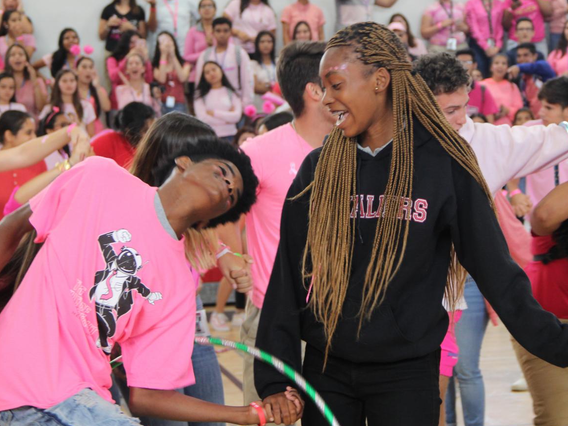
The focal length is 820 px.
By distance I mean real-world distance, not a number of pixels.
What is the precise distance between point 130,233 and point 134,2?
9.86 metres

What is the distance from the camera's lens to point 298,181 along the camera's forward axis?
2.74m

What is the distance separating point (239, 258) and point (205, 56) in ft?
24.8

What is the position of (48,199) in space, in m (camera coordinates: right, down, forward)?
(-0.76, -0.04, 2.65)

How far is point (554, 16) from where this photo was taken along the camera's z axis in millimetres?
12528

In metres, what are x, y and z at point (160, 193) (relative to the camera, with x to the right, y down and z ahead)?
(-0.40, -0.06, 2.68)

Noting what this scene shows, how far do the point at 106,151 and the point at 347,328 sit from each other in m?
2.44

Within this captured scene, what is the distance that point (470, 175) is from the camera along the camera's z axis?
2506 mm

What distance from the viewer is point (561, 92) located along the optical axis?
215 inches

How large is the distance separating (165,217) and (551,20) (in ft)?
37.3

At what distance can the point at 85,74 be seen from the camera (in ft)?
32.9

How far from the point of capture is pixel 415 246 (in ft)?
8.15

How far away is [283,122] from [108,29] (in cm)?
631

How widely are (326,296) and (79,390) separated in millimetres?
785

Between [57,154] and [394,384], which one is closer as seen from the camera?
[394,384]

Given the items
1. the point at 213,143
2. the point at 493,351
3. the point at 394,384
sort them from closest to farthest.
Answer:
1. the point at 394,384
2. the point at 213,143
3. the point at 493,351

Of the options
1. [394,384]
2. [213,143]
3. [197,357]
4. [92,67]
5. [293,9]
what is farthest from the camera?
[293,9]

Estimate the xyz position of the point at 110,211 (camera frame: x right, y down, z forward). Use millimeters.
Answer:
(-539, -6, 2553)

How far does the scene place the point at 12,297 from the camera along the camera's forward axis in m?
2.56

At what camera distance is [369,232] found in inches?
100

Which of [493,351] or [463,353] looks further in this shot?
[493,351]

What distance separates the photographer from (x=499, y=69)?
10855 millimetres

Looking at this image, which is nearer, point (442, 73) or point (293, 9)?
point (442, 73)
